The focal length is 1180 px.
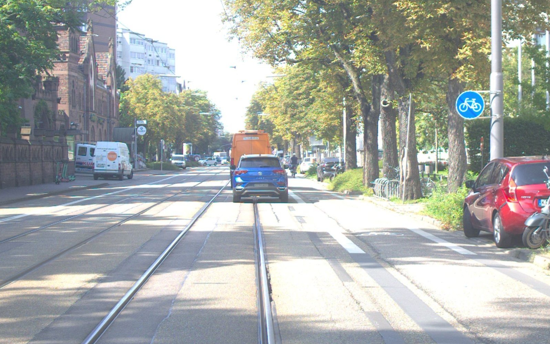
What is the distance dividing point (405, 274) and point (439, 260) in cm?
206

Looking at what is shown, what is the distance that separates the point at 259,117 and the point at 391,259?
37.2 m

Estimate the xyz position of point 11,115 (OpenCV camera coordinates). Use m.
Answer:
(-13.29, -2.85, 59.58)

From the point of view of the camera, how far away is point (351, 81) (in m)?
60.2

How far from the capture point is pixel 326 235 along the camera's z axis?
71.7ft

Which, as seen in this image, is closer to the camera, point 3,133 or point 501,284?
point 501,284

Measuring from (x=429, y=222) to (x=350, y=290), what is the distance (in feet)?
44.1

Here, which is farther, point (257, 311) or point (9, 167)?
point (9, 167)

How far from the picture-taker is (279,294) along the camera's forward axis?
12852mm

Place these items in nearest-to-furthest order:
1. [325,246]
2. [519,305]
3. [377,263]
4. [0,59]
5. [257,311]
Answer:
[257,311], [519,305], [377,263], [325,246], [0,59]

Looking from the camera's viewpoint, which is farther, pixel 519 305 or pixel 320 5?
pixel 320 5

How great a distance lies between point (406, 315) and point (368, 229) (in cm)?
1260

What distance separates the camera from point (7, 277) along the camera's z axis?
14.4m

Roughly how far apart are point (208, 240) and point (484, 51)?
924cm

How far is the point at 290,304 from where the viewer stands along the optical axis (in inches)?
466

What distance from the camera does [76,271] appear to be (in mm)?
14940

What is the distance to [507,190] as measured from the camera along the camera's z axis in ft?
65.7

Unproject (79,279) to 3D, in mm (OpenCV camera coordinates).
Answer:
(-2333, 1269, 14063)

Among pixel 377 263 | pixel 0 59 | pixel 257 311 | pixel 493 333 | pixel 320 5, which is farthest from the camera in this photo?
pixel 320 5

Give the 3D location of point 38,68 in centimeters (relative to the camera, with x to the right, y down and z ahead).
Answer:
(-947, -412, 4729)

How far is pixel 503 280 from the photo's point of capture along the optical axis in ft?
46.7

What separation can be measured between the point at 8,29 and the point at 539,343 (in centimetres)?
4000

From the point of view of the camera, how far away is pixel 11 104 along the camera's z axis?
58.7m
